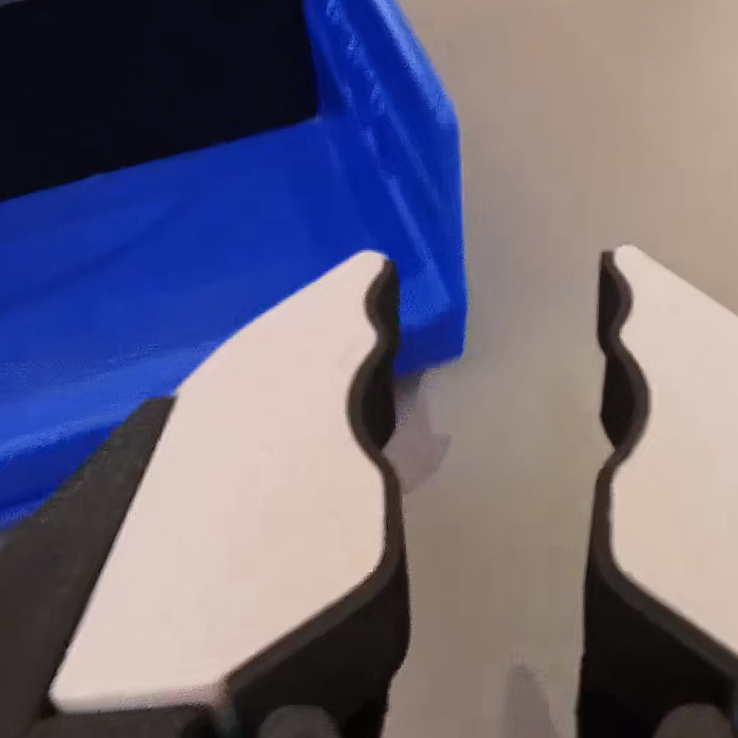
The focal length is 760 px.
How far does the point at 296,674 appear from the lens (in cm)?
7.0

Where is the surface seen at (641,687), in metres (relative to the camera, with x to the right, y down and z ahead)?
(0.027, 0.030, 0.072)

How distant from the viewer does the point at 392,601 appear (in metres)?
0.074

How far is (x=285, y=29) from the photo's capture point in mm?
284

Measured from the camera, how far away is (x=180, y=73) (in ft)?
0.951

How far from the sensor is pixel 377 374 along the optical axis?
0.101 metres

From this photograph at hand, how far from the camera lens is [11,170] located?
308mm

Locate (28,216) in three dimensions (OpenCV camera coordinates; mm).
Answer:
(-123, -60, 312)

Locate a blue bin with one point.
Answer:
(146,382)

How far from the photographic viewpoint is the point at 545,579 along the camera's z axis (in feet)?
0.694

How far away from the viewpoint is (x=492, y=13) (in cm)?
35.7
